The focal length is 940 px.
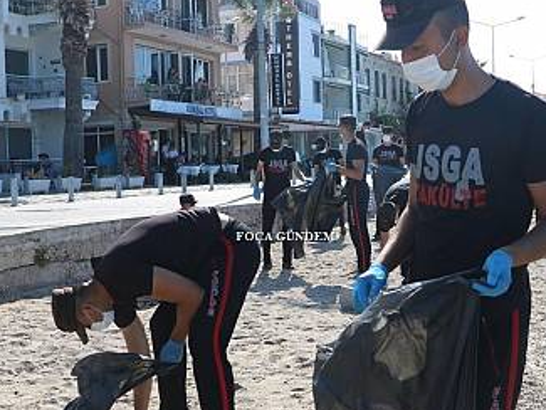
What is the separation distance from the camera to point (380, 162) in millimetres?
12352

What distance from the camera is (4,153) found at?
116ft

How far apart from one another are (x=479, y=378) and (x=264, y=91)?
28.6m

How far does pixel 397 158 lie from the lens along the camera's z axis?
40.3 ft

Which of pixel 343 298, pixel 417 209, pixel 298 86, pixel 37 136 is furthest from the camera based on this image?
pixel 298 86

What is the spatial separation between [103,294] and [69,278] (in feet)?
21.4

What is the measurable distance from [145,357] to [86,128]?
36.0m

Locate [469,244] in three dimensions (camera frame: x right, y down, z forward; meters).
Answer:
(0.57, 0.11, 2.70)

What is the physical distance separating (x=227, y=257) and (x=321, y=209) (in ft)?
23.2

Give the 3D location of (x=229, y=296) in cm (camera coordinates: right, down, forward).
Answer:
(-19, 40, 407)

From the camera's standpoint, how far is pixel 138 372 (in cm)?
410

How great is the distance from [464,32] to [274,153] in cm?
832

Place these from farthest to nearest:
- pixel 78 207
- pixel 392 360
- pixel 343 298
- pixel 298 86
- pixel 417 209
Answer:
1. pixel 298 86
2. pixel 78 207
3. pixel 343 298
4. pixel 417 209
5. pixel 392 360

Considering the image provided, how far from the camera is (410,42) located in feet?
8.87

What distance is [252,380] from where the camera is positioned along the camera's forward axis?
6009 millimetres

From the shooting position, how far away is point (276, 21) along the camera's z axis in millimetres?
50858

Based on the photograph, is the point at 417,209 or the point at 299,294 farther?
the point at 299,294

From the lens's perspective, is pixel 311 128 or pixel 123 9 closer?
pixel 123 9

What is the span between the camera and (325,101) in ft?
200

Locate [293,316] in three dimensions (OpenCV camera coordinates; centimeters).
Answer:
(18, 100, 834)

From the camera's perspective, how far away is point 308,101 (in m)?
56.6

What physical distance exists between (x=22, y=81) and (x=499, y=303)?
35019 mm

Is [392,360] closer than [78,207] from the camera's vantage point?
Yes
